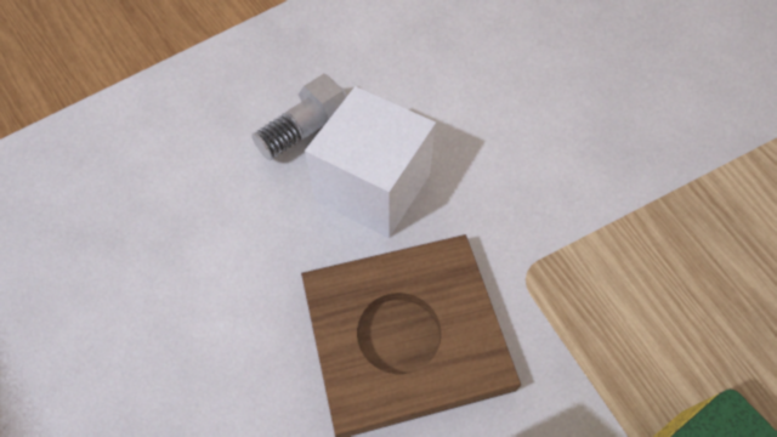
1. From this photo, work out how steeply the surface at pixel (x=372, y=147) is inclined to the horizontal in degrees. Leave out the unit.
0
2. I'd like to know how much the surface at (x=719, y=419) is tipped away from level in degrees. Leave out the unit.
0
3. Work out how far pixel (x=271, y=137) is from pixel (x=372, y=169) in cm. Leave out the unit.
6
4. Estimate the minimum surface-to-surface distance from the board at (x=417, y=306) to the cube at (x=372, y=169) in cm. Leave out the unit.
1
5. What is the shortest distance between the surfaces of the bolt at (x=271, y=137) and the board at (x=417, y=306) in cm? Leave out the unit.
6
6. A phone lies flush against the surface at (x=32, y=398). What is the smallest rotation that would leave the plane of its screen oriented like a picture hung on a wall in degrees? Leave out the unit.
90
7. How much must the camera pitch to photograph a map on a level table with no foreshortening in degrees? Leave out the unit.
29
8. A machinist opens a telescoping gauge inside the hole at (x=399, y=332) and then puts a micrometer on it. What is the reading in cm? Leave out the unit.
3
